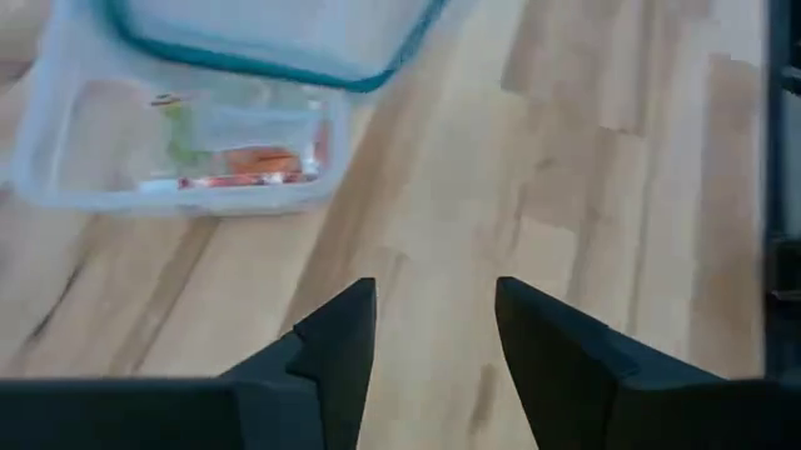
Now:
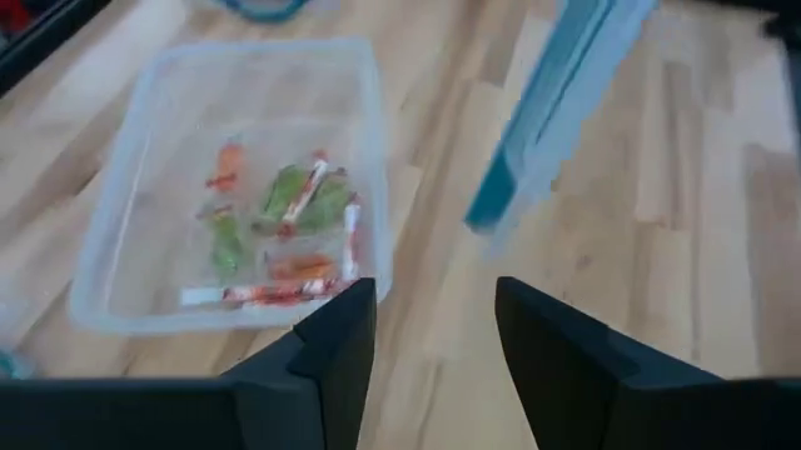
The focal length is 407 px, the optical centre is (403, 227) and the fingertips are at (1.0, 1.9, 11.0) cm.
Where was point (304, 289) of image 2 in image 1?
[265, 181]
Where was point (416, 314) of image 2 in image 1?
[376, 209]
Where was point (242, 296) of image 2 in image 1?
[200, 185]
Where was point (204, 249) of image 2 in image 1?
[161, 137]
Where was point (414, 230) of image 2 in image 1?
[377, 131]
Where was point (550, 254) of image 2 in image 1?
[512, 154]
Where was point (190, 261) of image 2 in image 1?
[146, 148]
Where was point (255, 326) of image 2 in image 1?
[217, 214]
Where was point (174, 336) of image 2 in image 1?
[135, 221]
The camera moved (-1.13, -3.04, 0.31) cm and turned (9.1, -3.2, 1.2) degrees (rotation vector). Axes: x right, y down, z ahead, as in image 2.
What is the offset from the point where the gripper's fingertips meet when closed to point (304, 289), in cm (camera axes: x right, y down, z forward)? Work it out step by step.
Same point in image 1: (265, 181)
Lens distortion: small
With the camera's turn undone = (265, 181) rotated by (-9.1, 3.2, -1.2) degrees = (290, 249)
Shift in y = 249 − 289 = -40 px
Pixels from centre = 249 − 227 = 22 px
Depth = (focal length × move down − pixels from centre × move ahead) ÷ shift = (407 × (-3.04) − 22 × 0.31) ÷ (-40) = (-1237.28 − 6.82) ÷ (-40) = -1244.1 ÷ (-40) = 31.1 cm
Right of the camera = (x − centre x) × depth ÷ focal length = (304 − 403) × 31.1 ÷ 407 = -7.6 cm
Down from the camera = (y − centre y) × depth ÷ focal length = (289 − 227) × 31.1 ÷ 407 = 4.7 cm
From the fingertips = (right, down, depth) − fingertips = (-7.6, 4.7, 31.1) − (1.0, 1.9, 11.0) = (-8.6, 2.8, 20.1) cm
Between the fingers? no
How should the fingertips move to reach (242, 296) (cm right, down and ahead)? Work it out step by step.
Same point in image 1: (200, 185)
Lens distortion: small
With the camera's turn undone = (200, 185) rotated by (-9.1, 3.2, -1.2) degrees = (228, 254)
Shift in y = 254 − 296 = -42 px
Pixels from centre = 254 − 227 = 27 px
Depth = (focal length × move down − pixels from centre × move ahead) ÷ shift = (407 × (-3.04) − 27 × 0.31) ÷ (-42) = (-1237.28 − 8.37) ÷ (-42) = -1245.65 ÷ (-42) = 29.7 cm
Right of the camera = (x − centre x) × depth ÷ focal length = (242 − 403) × 29.7 ÷ 407 = -11.7 cm
Down from the camera = (y − centre y) × depth ÷ focal length = (296 − 227) × 29.7 ÷ 407 = 5.0 cm
From the fingertips = (right, down, depth) − fingertips = (-11.7, 5.0, 29.7) − (1.0, 1.9, 11.0) = (-12.7, 3.1, 18.7) cm
Between the fingers? no
